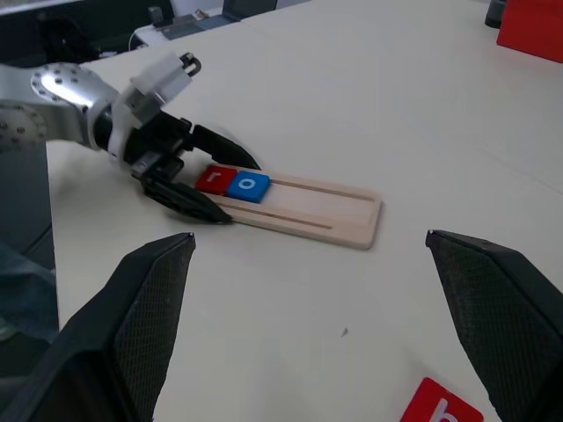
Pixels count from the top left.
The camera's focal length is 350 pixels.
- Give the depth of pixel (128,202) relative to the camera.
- Around 323 millimeters.
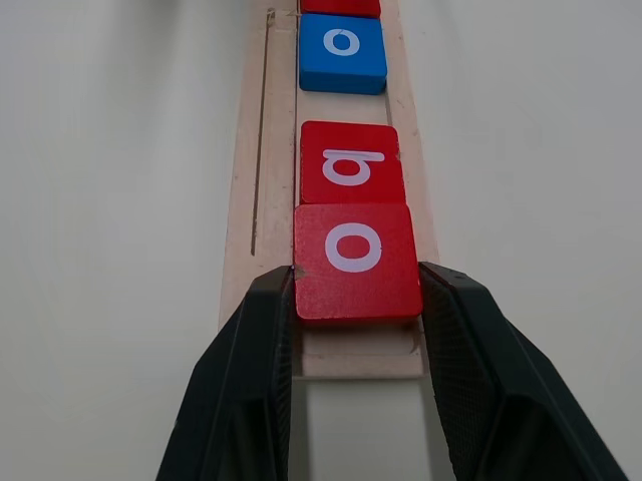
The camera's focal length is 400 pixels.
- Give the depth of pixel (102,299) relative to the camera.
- Around 112 millimeters.
